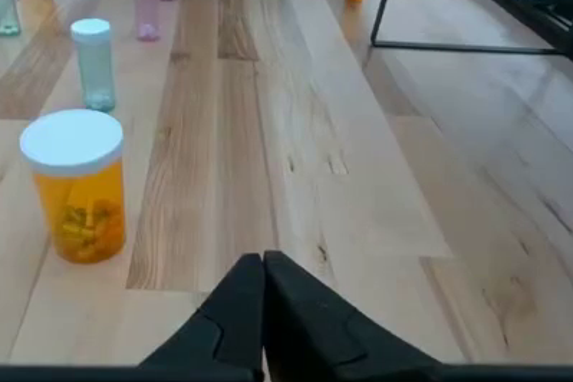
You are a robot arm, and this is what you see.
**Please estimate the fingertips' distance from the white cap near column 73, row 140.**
About 12.9 centimeters

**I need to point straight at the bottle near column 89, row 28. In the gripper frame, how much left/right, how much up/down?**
Left 9.8 centimeters / up 5.0 centimeters

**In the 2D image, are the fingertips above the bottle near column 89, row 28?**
No

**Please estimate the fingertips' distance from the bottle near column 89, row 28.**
About 25.9 centimeters

